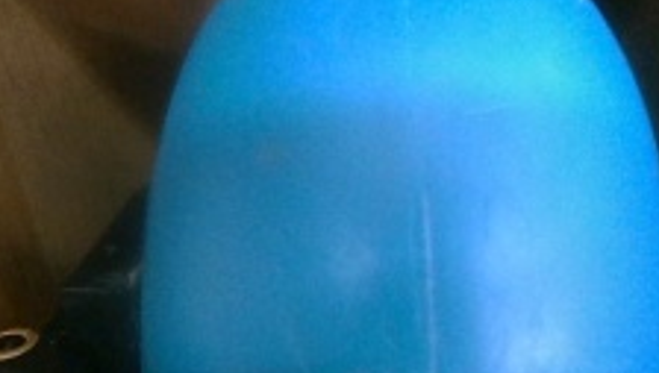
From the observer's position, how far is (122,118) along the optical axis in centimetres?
11.7

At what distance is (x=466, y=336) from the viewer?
6.6 centimetres

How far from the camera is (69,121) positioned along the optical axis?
0.319 ft

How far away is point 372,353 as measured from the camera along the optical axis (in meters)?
0.067

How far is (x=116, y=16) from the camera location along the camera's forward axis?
12.2 centimetres

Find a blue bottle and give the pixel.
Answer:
(410, 233)

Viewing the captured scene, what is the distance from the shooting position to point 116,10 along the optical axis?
12.2 cm
